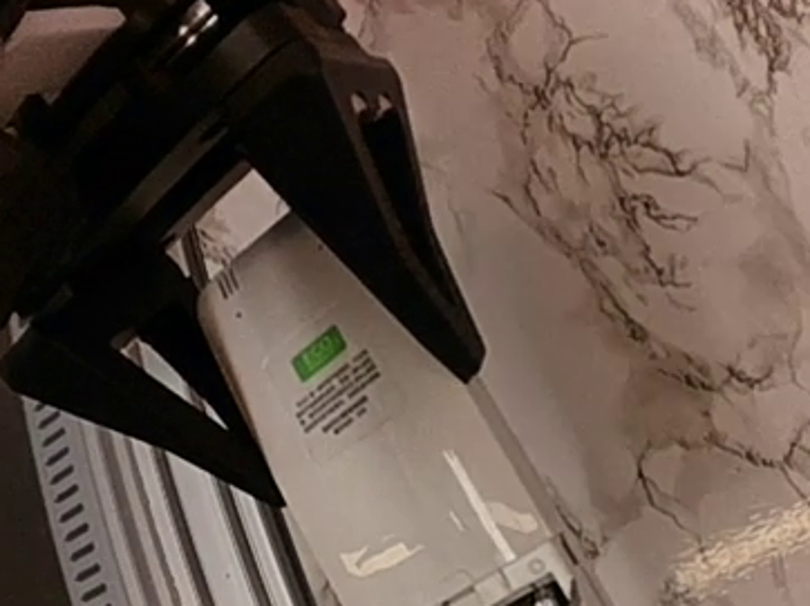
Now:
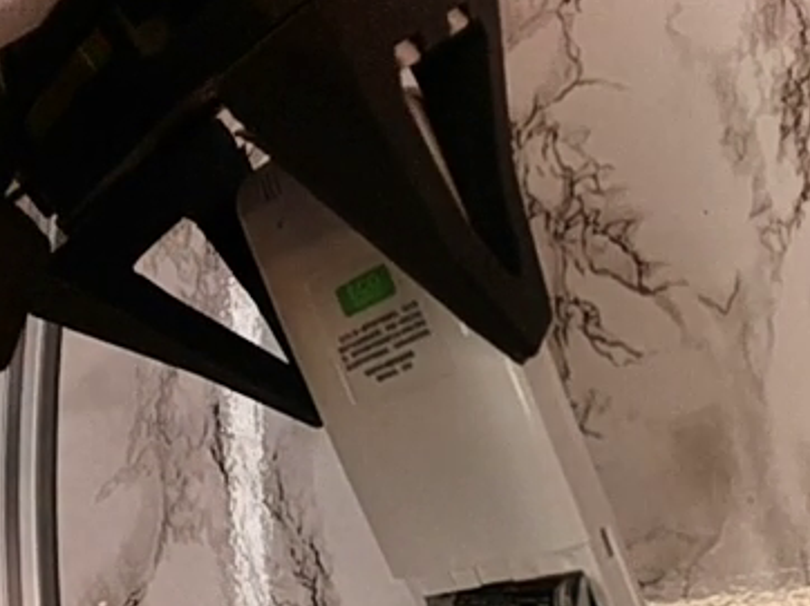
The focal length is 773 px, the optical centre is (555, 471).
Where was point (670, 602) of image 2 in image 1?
[784, 385]
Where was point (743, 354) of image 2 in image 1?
[770, 194]
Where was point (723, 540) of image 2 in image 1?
[806, 329]
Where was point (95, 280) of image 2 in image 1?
moved
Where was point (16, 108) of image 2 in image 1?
moved
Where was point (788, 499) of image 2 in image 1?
out of view
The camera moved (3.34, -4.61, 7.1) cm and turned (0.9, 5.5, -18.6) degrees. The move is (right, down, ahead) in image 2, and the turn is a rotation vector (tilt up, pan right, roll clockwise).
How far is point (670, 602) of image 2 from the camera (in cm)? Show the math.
Match in image 1: (784, 385)
Lens distortion: small
Corrected for the turn = (784, 385) rotated by (-0.9, -5.5, 18.6) degrees = (719, 463)
Shift in y = 463 − 602 = -139 px
Pixels from centre = 463 − 471 = -8 px
Depth = (focal length × move down − pixels from centre × move ahead) / shift = (773 × (-4.61) − (-8) × 7.1) / (-139) = (-3563.53 − (-56.8)) / (-139) = -3506.73 / (-139) = 25.2 cm
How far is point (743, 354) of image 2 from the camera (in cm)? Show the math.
Match in image 1: (770, 194)
Lens distortion: too large to triangulate
Depth by eye ≈ 26.4 cm
